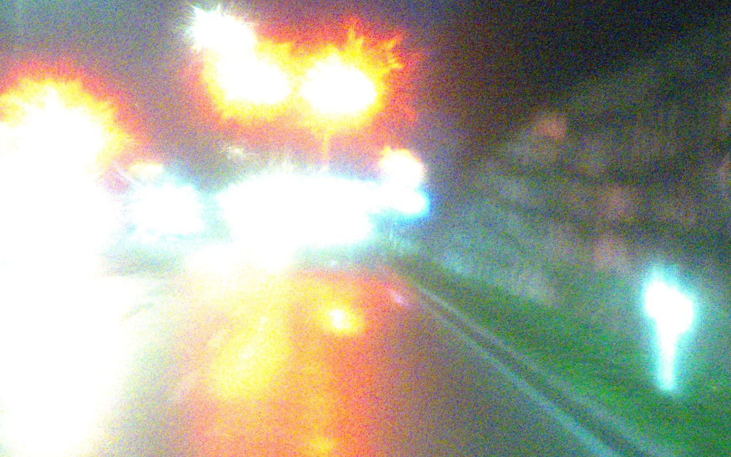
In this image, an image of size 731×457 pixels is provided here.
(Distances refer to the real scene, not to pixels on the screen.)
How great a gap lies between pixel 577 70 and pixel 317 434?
39.9m

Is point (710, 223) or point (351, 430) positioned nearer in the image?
point (351, 430)

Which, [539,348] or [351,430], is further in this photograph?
[539,348]

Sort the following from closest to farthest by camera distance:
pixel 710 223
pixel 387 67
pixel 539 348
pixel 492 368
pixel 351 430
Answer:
pixel 351 430 < pixel 710 223 < pixel 492 368 < pixel 539 348 < pixel 387 67

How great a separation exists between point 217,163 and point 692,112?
61712 millimetres

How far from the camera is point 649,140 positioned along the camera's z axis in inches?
787

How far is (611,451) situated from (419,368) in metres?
6.04

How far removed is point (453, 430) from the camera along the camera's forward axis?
1314 centimetres

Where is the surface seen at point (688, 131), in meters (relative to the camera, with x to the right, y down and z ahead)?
(3.13, -0.93, 17.86)

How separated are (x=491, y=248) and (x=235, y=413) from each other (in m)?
55.3

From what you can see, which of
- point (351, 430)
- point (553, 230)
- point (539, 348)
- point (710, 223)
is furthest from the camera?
point (553, 230)

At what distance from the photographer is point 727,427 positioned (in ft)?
41.3

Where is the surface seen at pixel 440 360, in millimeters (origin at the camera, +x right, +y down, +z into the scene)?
(778, 1359, 19202)

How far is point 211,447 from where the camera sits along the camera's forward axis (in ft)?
40.7

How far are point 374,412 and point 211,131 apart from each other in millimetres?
64667

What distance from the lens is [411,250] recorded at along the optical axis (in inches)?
2725

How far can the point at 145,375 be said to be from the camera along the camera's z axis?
55.1 ft

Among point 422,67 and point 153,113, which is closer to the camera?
point 422,67

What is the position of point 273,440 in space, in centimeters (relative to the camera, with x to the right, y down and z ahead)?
(-63, 145, 1268)

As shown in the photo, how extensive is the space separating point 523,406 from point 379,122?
54.3 m

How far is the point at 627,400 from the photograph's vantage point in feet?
46.9

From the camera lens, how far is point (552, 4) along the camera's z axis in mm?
51213

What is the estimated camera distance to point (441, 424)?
13.5 m
